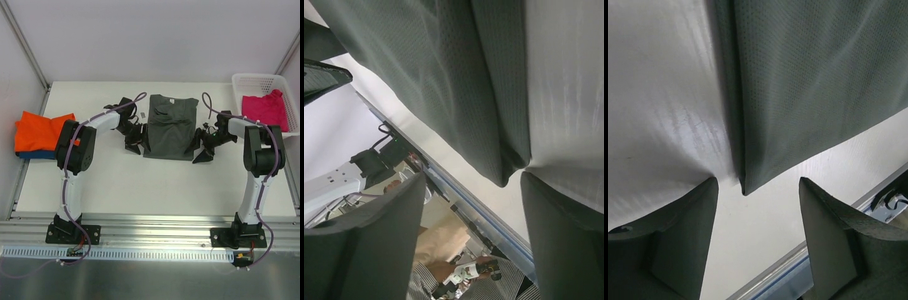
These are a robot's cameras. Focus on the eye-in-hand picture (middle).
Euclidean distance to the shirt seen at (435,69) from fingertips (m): 0.07
